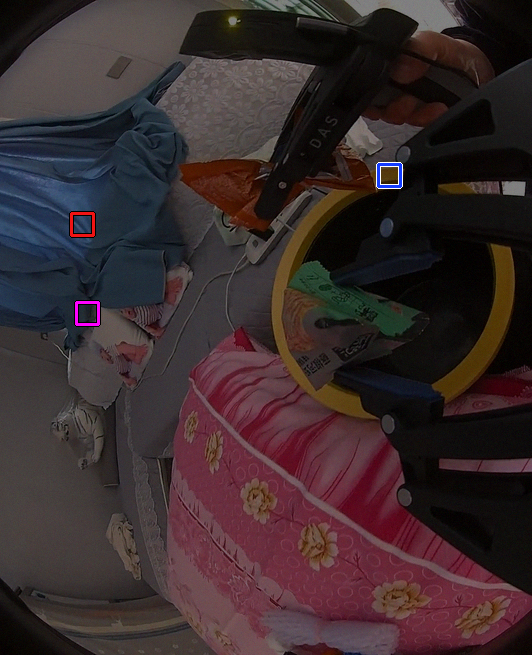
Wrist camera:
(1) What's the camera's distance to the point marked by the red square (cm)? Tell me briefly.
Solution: Somewhere near 84.5 cm.
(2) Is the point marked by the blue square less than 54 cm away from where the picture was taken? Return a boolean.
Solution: True
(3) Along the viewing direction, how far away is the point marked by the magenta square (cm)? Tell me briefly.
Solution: Roughly 107.9 cm from the viewpoint.
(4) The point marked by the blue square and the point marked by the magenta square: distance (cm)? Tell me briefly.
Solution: Around 144.5 cm, point to point.
